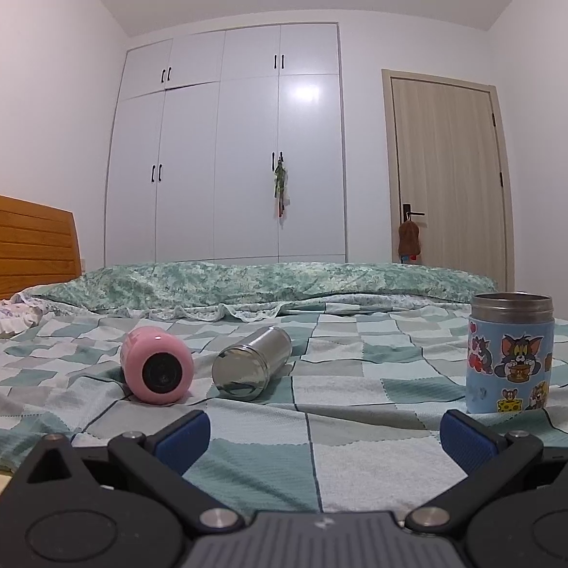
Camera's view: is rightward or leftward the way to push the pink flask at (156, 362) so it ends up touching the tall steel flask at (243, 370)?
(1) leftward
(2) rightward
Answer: 2
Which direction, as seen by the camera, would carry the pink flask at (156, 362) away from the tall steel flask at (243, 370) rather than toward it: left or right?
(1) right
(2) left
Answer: 2
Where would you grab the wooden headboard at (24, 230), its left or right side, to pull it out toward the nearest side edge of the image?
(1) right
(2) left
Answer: 2
